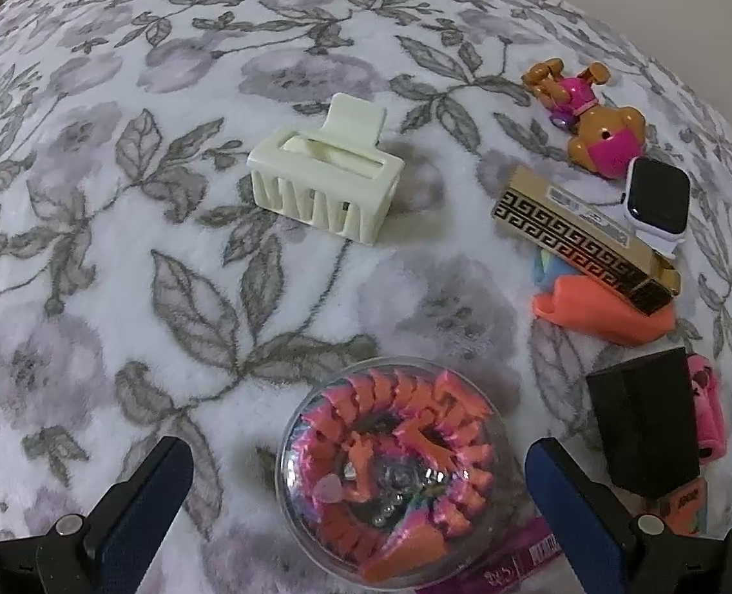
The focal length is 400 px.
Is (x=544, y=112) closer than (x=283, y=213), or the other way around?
(x=283, y=213)

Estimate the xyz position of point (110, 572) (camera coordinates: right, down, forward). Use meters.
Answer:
(-0.051, 0.053, 0.052)

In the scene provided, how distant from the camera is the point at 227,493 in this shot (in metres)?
0.12

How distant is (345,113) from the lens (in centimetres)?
14.4

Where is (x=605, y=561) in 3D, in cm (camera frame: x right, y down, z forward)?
(5.1, 5.4, 5.8)

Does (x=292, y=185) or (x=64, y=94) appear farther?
(x=64, y=94)

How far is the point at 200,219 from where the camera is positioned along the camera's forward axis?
15.0cm

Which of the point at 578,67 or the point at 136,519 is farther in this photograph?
the point at 578,67

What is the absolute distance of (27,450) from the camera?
4.19 inches

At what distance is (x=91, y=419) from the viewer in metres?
0.12

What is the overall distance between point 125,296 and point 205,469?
7.4cm

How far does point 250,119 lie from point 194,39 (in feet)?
0.32

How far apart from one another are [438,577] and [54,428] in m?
0.15

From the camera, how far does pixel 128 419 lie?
11.9cm

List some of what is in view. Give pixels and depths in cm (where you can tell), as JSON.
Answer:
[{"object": "cream hair clip", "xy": [327, 182], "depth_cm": 12.8}, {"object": "clear dome", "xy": [391, 475]}, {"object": "white blanket", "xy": [69, 272], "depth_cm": 13.5}]

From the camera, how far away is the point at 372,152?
144mm

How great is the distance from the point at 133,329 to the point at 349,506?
0.331 feet

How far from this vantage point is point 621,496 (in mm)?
127
